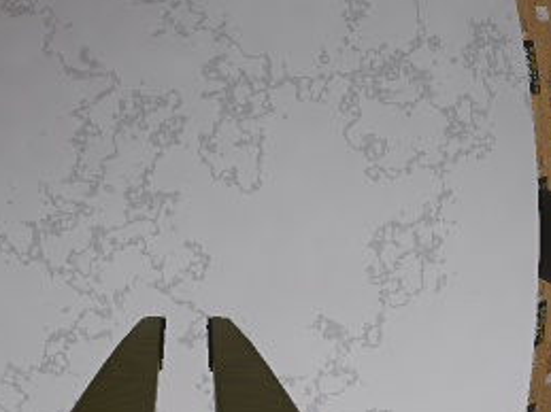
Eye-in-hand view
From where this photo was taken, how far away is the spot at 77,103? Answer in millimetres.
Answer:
223 millimetres
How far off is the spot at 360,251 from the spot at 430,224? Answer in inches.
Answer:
1.8 inches
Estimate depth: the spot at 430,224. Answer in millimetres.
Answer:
280 millimetres
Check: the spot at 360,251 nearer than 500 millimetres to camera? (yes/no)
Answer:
Yes
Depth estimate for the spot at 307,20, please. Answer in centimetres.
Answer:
24.4 centimetres
